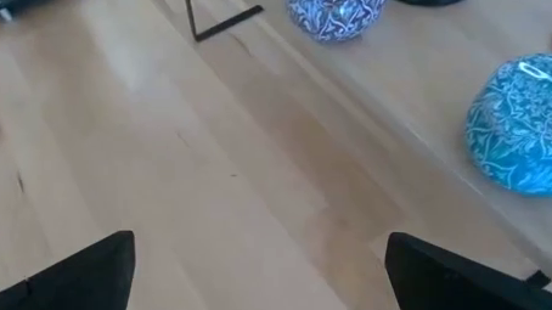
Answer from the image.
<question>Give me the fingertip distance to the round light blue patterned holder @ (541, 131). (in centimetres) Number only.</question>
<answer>13.6</answer>
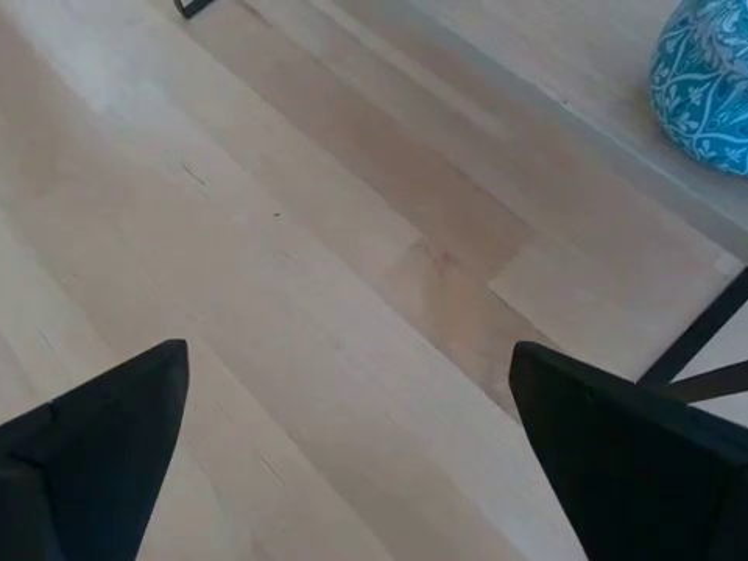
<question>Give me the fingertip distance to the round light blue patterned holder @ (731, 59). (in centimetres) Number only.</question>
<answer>11.4</answer>
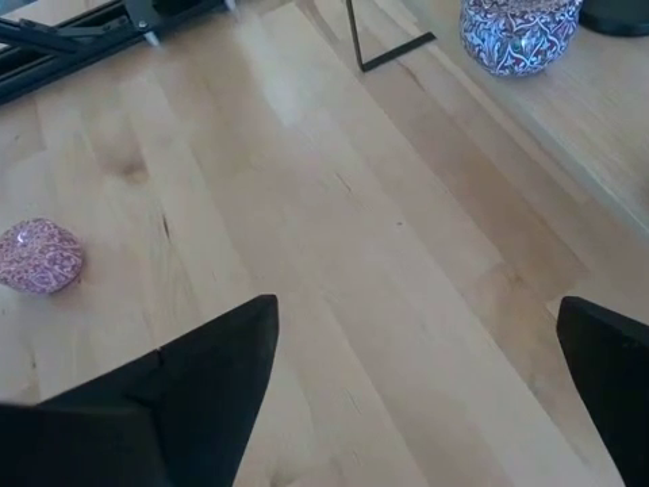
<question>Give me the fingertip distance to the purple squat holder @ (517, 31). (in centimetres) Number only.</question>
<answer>17.2</answer>
